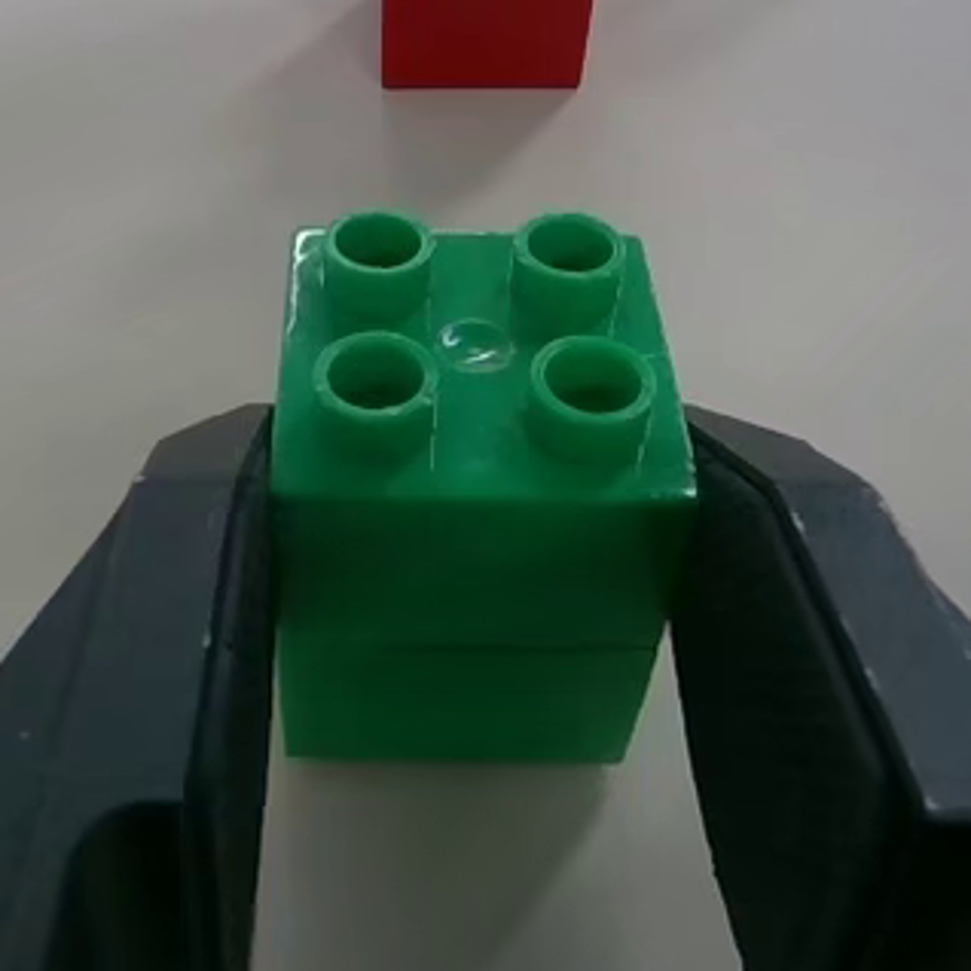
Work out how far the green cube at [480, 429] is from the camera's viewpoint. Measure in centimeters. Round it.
9 centimeters
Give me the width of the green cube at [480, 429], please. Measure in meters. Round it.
0.03 meters
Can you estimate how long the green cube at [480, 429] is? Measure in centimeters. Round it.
4 centimeters
